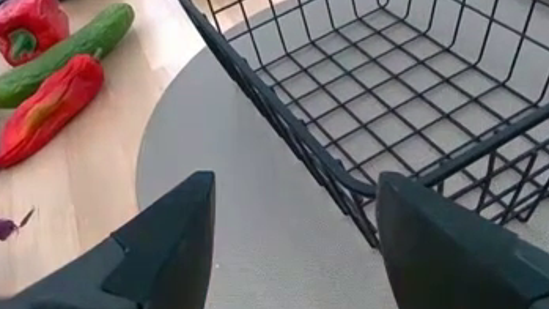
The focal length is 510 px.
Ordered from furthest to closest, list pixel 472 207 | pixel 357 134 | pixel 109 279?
pixel 357 134 > pixel 472 207 > pixel 109 279

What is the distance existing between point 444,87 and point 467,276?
32.4 centimetres

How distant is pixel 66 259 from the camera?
0.34 metres

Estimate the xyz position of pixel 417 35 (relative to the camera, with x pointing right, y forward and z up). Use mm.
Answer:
(119, 420, 100)

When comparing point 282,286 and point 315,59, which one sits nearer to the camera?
point 282,286

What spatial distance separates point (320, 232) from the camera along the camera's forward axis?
307 millimetres

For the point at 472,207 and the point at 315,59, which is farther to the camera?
the point at 315,59

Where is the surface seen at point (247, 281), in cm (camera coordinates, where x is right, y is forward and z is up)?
(-1.6, 29.6, -7.2)

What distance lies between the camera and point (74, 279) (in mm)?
63

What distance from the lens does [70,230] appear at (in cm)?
35.3

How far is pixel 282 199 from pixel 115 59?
0.27m

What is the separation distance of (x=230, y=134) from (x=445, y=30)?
199 millimetres

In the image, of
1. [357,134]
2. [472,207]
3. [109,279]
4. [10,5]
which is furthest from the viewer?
[10,5]

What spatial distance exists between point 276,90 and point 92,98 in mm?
173

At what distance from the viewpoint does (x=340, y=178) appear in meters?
0.18

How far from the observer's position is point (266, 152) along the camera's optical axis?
36.3 centimetres

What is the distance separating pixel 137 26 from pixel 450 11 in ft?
1.05

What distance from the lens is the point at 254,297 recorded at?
0.29 meters

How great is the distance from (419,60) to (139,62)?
26.3 cm

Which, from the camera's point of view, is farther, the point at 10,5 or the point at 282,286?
the point at 10,5

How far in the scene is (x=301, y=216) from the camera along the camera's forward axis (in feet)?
1.04

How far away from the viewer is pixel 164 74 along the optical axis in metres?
0.46

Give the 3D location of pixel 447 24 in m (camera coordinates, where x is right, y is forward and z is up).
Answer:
(0.145, 0.423, 0.110)
